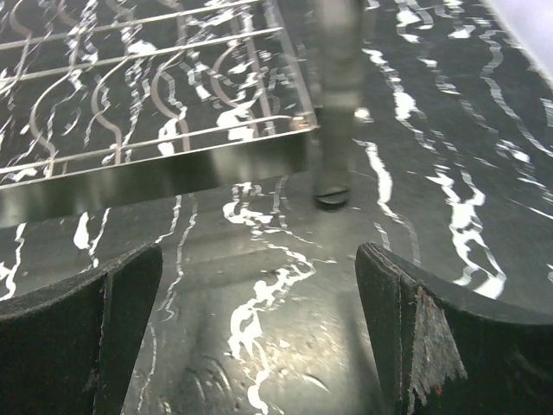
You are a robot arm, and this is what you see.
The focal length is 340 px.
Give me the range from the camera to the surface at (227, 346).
17.8cm.
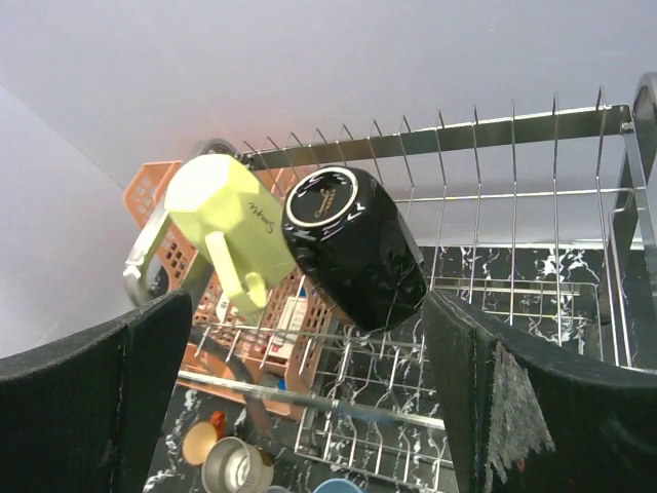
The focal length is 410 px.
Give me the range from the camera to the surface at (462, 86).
48.5cm.
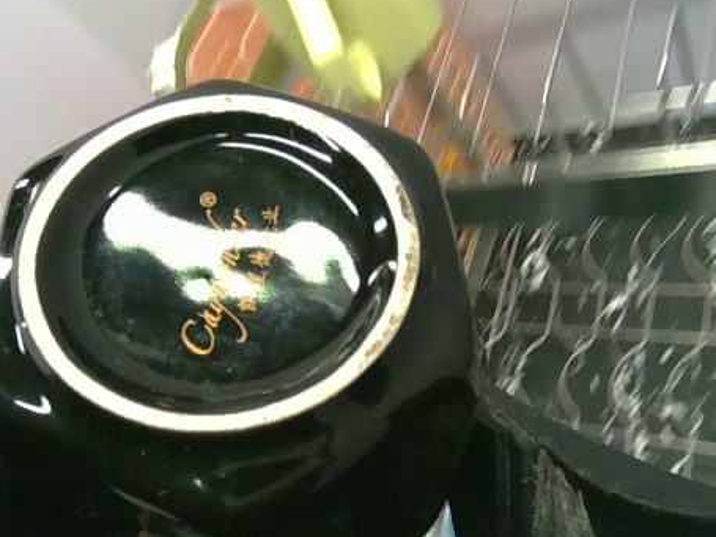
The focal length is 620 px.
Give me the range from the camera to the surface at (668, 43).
59.0cm.
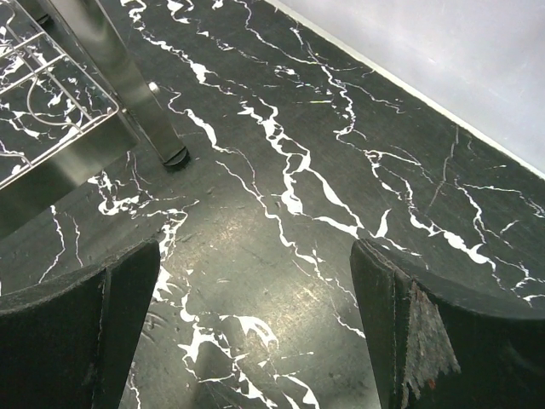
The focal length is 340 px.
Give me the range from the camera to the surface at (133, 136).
20.9cm.
